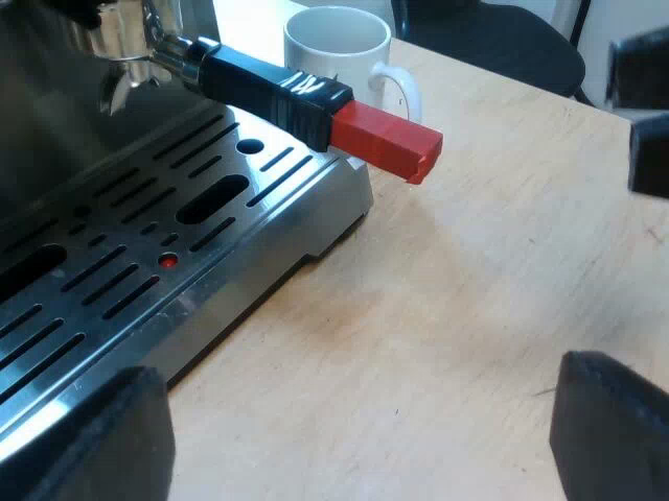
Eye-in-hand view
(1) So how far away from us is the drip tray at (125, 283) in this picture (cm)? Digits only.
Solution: 33.7
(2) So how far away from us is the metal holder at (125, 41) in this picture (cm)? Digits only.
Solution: 29.8
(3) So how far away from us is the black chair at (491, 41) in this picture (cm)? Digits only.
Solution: 103.7
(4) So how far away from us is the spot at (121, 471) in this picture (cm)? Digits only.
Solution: 9.7
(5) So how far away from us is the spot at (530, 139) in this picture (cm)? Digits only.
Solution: 56.0
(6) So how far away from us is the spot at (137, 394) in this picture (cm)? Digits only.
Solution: 10.3
